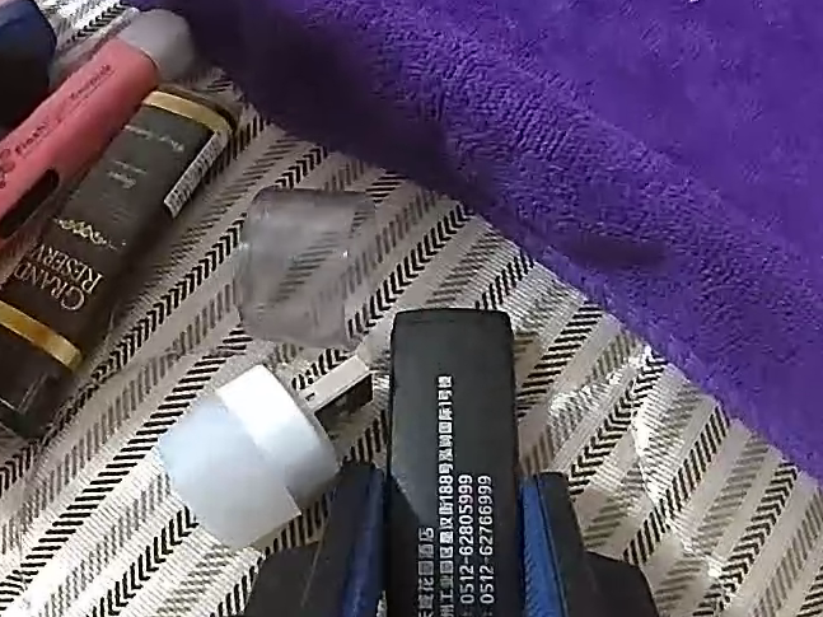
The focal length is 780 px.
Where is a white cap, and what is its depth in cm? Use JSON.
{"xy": [248, 459], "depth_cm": 11.0}
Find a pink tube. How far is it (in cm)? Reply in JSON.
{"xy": [71, 126], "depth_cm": 14.7}
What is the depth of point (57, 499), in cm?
12.1
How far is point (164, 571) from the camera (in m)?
0.117
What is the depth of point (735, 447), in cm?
13.1
